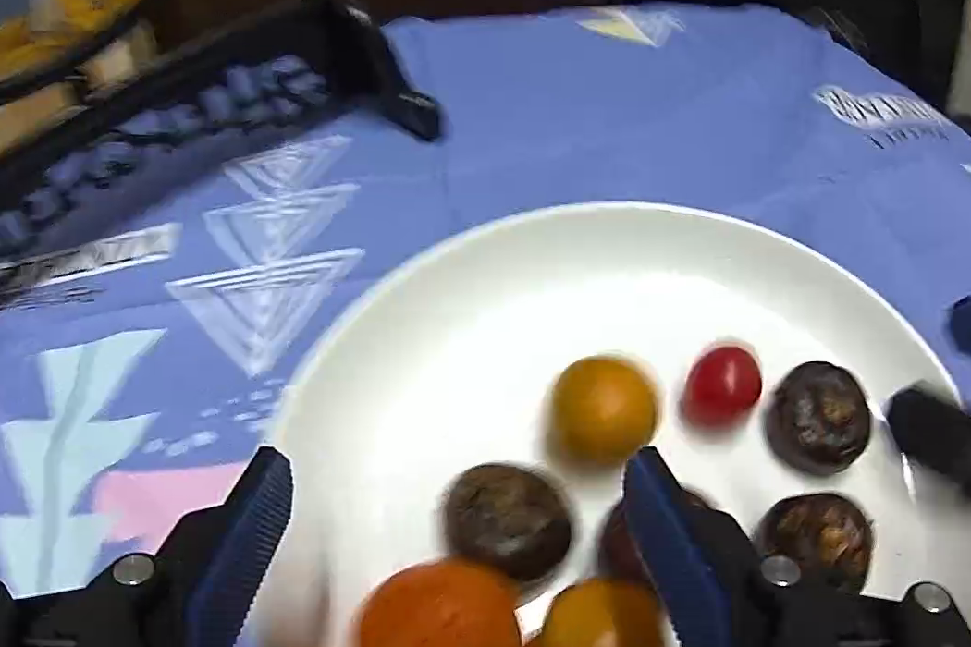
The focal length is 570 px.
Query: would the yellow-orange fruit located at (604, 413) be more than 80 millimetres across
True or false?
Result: False
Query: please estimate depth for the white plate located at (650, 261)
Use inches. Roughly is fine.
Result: It's 9 inches away.
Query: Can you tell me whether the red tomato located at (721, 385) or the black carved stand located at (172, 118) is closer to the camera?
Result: the red tomato
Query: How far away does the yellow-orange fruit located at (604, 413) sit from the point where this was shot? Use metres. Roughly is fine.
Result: It's about 0.16 metres away.
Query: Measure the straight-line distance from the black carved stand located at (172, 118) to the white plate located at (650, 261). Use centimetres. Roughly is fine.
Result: Around 28 centimetres.
